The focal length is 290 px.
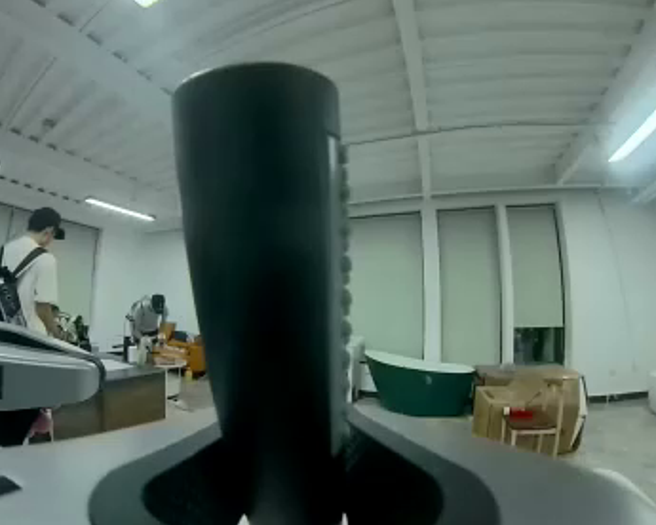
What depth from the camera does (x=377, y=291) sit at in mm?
4033

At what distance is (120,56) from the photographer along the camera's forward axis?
1508mm

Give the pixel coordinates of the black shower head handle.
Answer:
(259, 335)

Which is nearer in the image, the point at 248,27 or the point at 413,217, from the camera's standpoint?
the point at 248,27

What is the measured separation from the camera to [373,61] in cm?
181.7

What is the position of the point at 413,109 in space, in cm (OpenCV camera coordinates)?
(70.3, -123.0, 213.7)

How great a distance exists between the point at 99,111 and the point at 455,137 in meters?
3.509

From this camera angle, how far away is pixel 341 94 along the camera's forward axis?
2.174 m

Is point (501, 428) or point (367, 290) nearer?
point (501, 428)

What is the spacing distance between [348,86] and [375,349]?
3.228 m

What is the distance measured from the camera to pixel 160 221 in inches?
212.41

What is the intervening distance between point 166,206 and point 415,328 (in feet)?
14.112

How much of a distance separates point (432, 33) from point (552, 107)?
142.2 cm

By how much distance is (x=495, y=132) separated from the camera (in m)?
2.535

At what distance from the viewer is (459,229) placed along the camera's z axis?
377.2 cm

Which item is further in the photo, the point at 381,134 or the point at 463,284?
the point at 463,284

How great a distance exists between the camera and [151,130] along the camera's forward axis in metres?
2.499

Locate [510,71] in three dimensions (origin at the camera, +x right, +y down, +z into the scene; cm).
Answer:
(139.3, -142.5, 175.5)
